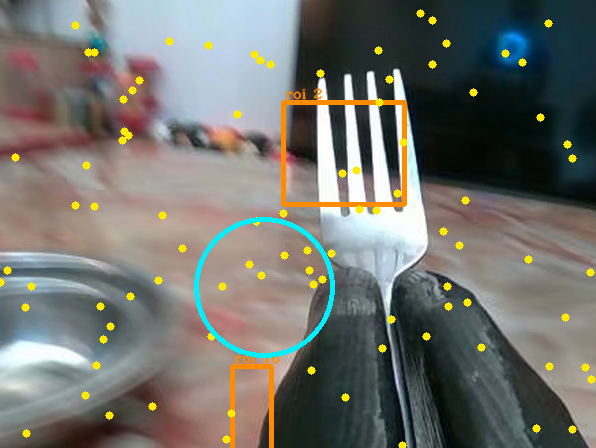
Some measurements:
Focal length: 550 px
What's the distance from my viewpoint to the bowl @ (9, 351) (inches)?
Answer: It's about 11.2 in away.
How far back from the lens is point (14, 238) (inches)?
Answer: 20.0 in.
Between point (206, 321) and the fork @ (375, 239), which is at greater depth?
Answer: It would be point (206, 321).
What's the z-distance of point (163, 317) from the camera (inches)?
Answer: Roughly 10.9 in.
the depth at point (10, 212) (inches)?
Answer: Looks like 23.0 in.
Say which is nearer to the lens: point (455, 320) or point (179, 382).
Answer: Point (455, 320) is the nearer one.
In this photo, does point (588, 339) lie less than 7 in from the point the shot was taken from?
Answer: no
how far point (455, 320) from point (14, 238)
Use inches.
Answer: Close to 20.2 in.
